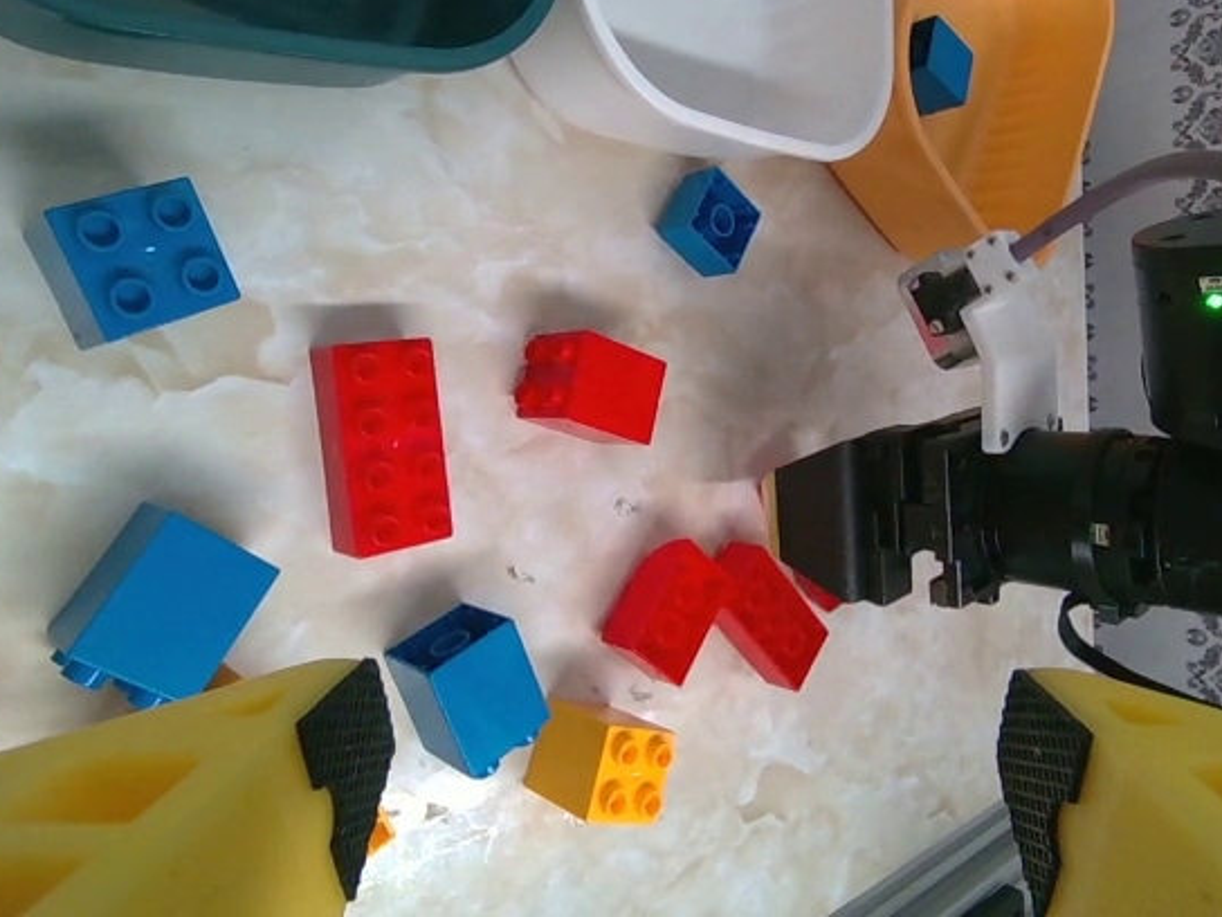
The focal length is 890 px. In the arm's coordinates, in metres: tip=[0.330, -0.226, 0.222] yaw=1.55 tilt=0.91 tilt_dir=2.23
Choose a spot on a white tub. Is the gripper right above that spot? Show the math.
White tub: pixel (719, 23)
Going straight down, the gripper lands at: (194, 556)
Error right in the image ~ 0.207 m
Error up in the image ~ 0.213 m
Image right, in the arm's axes = (cos(yaw), sin(yaw)) = (cos(1.55), sin(1.55)) = (0.021, 1.000)
Image up, in the arm's axes = (-sin(yaw), cos(yaw)) = (-1.000, 0.021)
Move = error right * image right + error up * image up = 0.207 * (0.021, 1.000) + 0.213 * (-1.000, 0.021) = (-0.209, 0.211) m
Goal = tip + move = (0.330, -0.226) + (-0.209, 0.211) = (0.121, -0.015) m
Length of the move = sqrt((-0.209)**2 + 0.211**2) = 0.297 m
Lined up (within 0.02 m)? 0.297 >= 0.02, so no
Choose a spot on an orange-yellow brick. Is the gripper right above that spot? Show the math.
Orange-yellow brick: pixel (600, 760)
Going straight down, the gripper lands at: (194, 556)
Error right in the image ~ 0.124 m
Error up in the image ~ -0.076 m
Image right, in the arm's axes = (cos(yaw), sin(yaw)) = (cos(1.55), sin(1.55)) = (0.021, 1.000)
Image up, in the arm's axes = (-sin(yaw), cos(yaw)) = (-1.000, 0.021)
Move = error right * image right + error up * image up = 0.124 * (0.021, 1.000) + (-0.076) * (-1.000, 0.021) = (0.079, 0.122) m
Goal = tip + move = (0.330, -0.226) + (0.079, 0.122) = (0.409, -0.104) m
Length of the move = sqrt(0.079**2 + 0.122**2) = 0.145 m
Lined up (within 0.02 m)? 0.145 >= 0.02, so no
